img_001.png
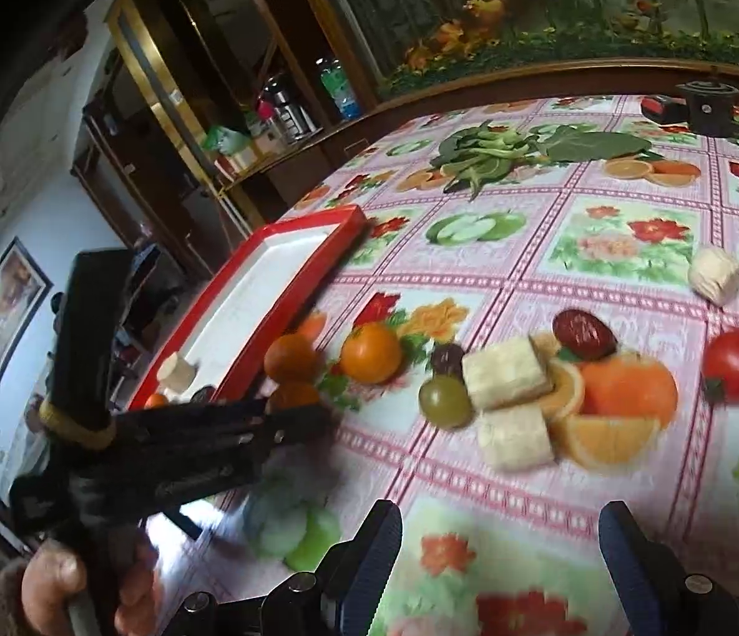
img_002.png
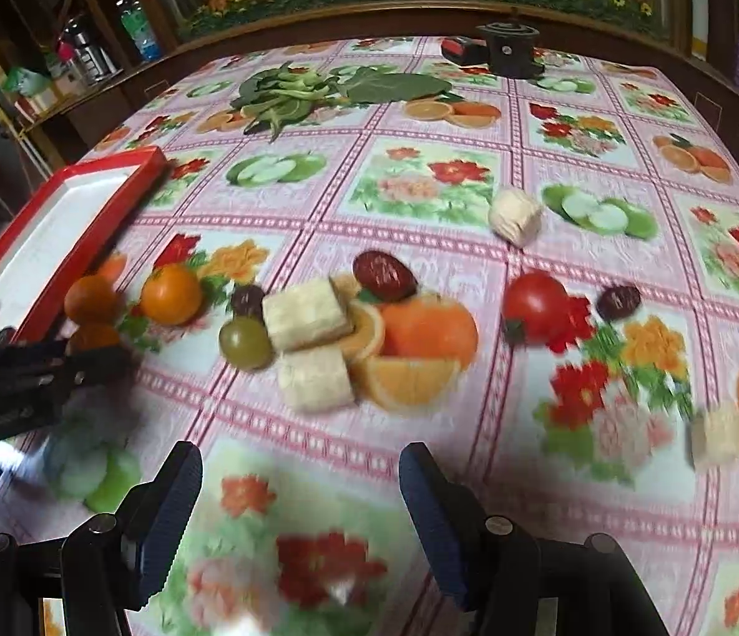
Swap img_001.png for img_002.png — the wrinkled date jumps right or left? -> left
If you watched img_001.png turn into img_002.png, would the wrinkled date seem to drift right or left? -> left
